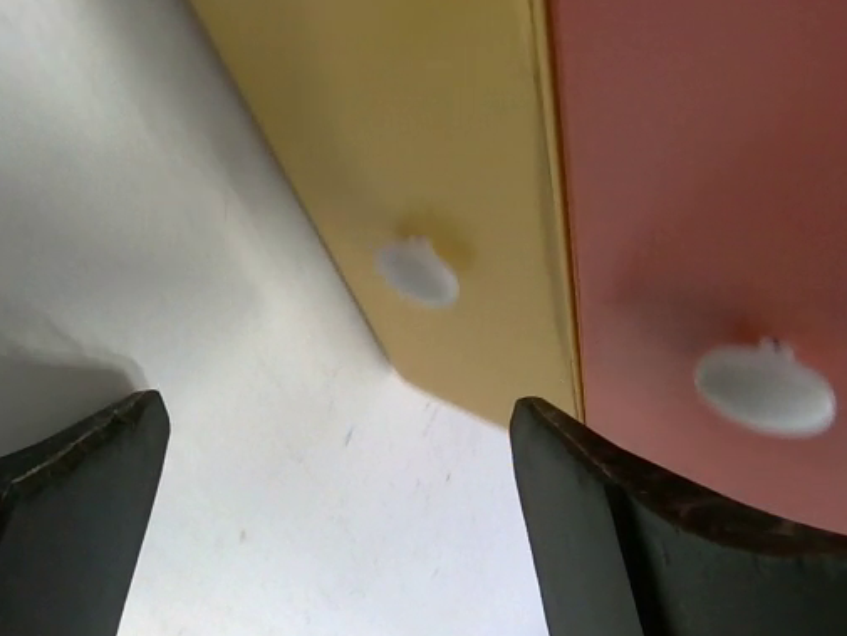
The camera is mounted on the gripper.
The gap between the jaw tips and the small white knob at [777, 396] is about 8.5cm.
